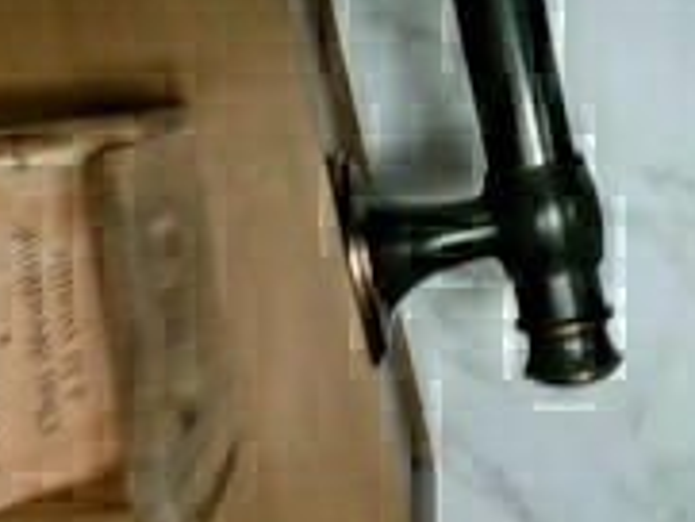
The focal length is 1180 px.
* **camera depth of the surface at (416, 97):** 375 mm.
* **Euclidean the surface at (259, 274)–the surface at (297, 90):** 41 mm.
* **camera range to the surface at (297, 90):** 249 mm.
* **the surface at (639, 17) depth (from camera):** 366 mm.
